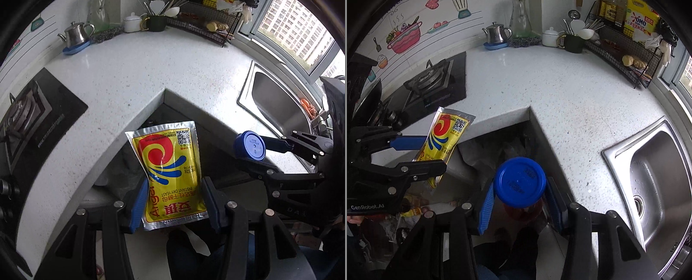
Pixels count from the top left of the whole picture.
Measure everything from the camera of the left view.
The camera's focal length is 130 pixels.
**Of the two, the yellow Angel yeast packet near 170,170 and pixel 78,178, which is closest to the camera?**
The yellow Angel yeast packet near 170,170

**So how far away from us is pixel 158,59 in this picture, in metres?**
0.305 m

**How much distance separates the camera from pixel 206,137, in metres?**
0.331 m

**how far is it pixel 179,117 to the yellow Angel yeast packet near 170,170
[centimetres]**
22.8 cm

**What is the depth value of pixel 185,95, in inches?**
10.3 in

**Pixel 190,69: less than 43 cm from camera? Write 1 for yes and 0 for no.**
1

